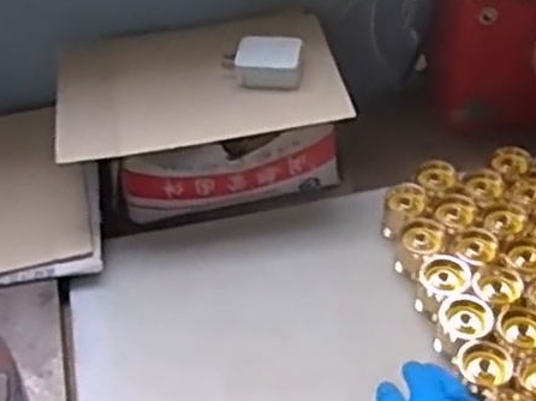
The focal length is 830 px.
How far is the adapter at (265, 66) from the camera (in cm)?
74.3
